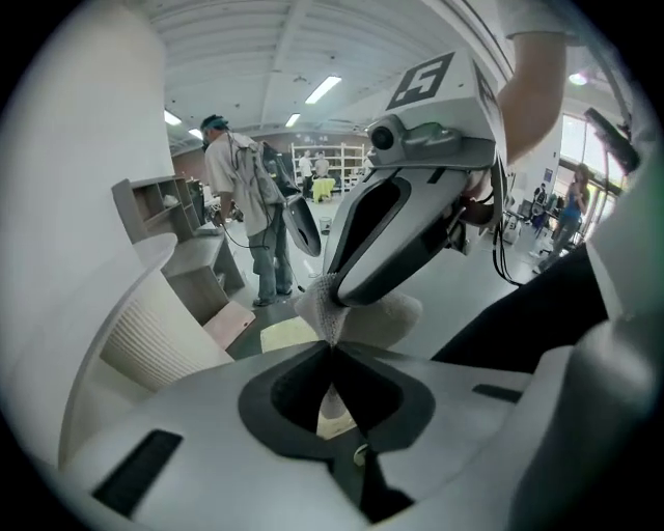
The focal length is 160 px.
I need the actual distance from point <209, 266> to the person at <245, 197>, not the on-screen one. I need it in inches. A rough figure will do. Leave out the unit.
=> 20
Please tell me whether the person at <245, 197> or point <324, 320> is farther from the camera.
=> person at <245, 197>
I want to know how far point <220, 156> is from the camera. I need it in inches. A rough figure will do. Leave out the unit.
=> 29
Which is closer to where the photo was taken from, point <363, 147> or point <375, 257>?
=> point <375, 257>
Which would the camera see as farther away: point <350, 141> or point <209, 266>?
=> point <350, 141>
